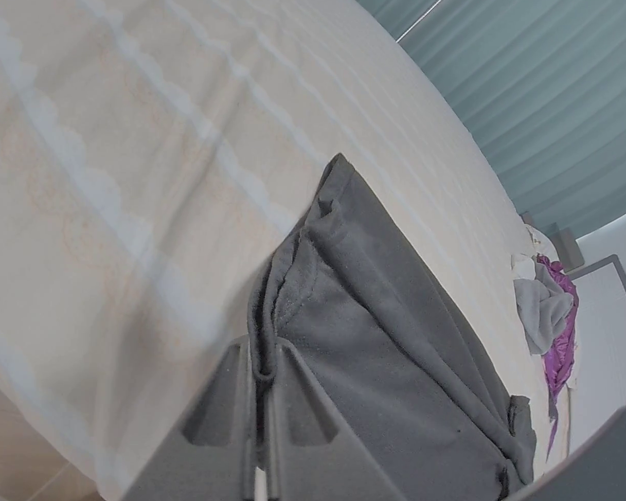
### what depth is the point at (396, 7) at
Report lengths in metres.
1.127 m, roughly.

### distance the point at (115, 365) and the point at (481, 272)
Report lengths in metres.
Around 0.469 m, point to point.

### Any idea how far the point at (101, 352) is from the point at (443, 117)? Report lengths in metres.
Approximately 0.972 m.

